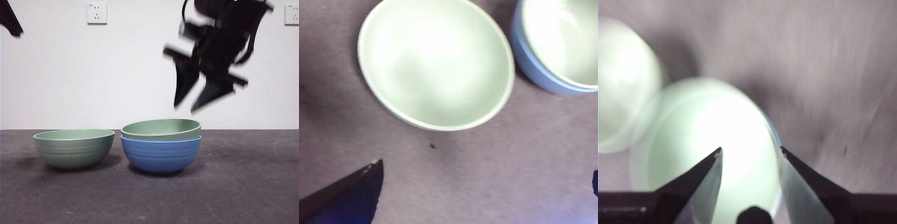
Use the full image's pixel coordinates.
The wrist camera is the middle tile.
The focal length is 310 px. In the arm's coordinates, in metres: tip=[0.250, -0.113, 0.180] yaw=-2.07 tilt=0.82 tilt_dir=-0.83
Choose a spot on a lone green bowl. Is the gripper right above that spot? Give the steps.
Lone green bowl: at (435, 59)
Spot straight below the gripper: (426, 208)
Offset right in the image ≈ -0.005 m (measured parallel to the ground, though from here the point appears right of the landing spot)
Offset up in the image ≈ 0.147 m
Image right, in the arm's axes = (cos(yaw), sin(yaw)) = (cos(-2.07), sin(-2.07)) = (-0.479, -0.878)
Image up, in the arm's axes = (-sin(yaw), cos(yaw)) = (0.878, -0.479)
Move = offset right × image right + offset up × image up = -0.005 × (-0.479, -0.878) + 0.147 × (0.878, -0.479) = (0.131, -0.066) m
Goal = tip + move = (0.250, -0.113) + (0.131, -0.066) = (0.381, -0.179) m
Distance to move = √(0.131² + (-0.066)²) = 0.147 m
Lined up (within 0.02 m)? 0.147 ≥ 0.02, so no
